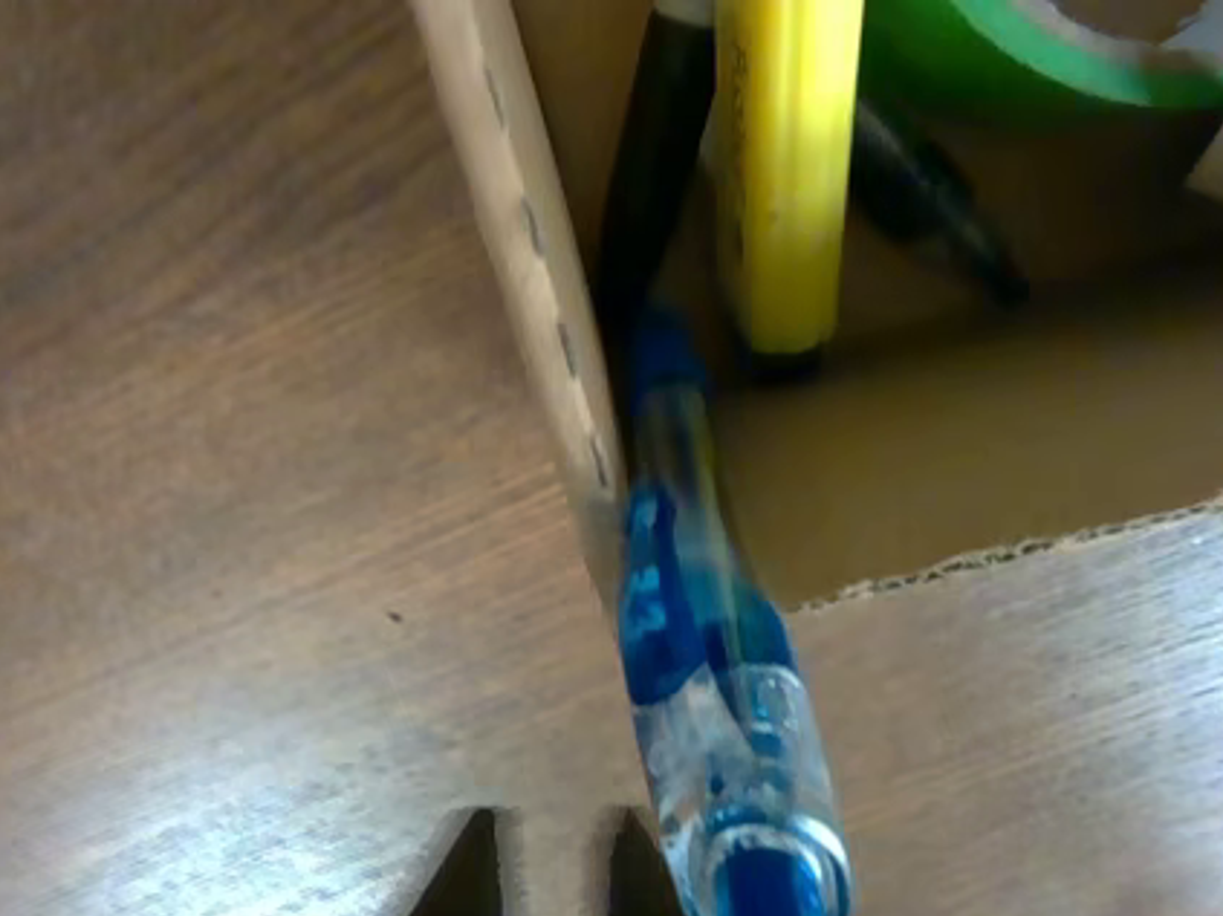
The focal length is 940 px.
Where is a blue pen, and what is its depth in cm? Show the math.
Location: (730, 746)
Edge pixels: (631, 701), (794, 662)
Span in pixels = sqrt((794 - 631)^2 + (701 - 662)^2) = 168 px
Actual span ≈ 1.2 cm
Depth = focal length * actual span / span in pixels = 940 * 1.2 / 168 = 6.7 cm
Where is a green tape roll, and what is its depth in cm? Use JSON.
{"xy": [981, 59], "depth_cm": 12.0}
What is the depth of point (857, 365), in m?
0.16
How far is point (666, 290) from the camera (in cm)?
17.2
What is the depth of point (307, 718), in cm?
20.8
